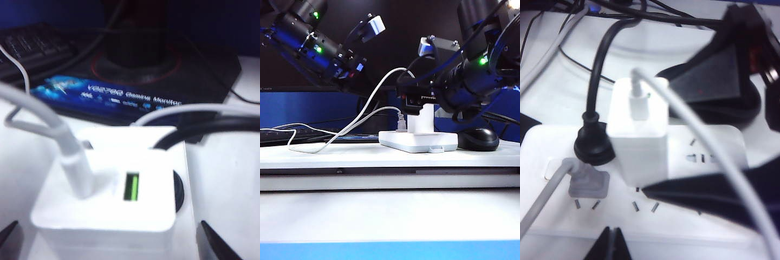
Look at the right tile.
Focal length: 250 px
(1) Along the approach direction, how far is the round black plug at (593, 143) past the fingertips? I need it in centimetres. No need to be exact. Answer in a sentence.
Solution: Along the tool axis, the round black plug at (593, 143) sits beyond the tool tip by 9 cm.
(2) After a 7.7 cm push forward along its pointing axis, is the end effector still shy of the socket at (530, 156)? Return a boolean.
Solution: true
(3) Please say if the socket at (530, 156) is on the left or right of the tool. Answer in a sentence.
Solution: The socket at (530, 156) lies to the gripper's left.
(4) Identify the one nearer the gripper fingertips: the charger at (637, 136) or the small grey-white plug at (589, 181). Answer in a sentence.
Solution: When the charger at (637, 136) and the small grey-white plug at (589, 181) are compared by distance to the fingertips, the closer is the charger.
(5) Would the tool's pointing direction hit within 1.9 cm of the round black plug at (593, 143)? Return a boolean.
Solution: false
